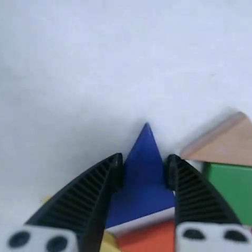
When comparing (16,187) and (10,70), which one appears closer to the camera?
(10,70)

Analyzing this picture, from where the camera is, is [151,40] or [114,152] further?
[114,152]

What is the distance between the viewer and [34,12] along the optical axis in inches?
3.66

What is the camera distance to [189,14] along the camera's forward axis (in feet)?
0.293

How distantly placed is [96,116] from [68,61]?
2.6 cm

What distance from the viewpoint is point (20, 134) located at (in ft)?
0.374

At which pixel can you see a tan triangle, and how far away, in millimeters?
(233, 138), 101 millimeters

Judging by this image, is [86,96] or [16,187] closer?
[86,96]

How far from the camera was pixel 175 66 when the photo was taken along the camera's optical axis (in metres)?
0.097

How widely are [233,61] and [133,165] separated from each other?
63 millimetres

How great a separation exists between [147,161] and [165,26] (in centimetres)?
6.0

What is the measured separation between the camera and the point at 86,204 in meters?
0.093

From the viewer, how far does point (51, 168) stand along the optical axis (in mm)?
121

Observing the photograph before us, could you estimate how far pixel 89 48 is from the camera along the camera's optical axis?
0.318 ft

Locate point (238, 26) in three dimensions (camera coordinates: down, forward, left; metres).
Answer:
(-0.038, 0.089, -0.043)

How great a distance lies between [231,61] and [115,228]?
0.105 m

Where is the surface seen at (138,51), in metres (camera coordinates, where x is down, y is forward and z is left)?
(-0.030, 0.096, -0.005)

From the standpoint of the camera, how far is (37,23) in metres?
0.095

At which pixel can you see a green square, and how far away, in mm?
(241,189), 109 mm

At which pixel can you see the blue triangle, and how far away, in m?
(143, 183), 0.118 m
